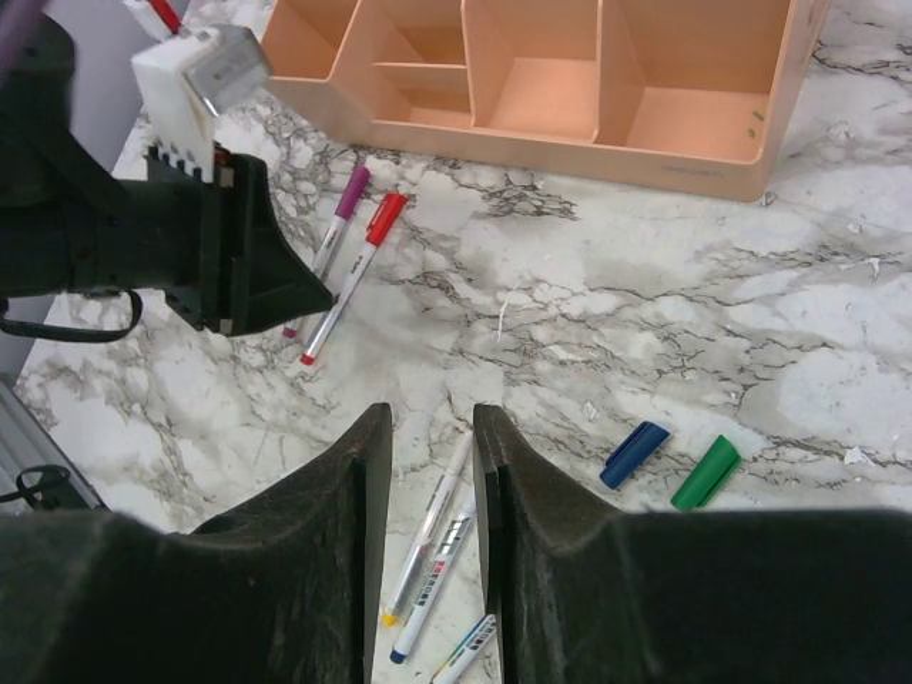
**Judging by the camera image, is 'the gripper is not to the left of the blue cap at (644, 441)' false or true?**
False

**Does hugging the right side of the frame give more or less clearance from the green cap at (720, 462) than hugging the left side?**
Less

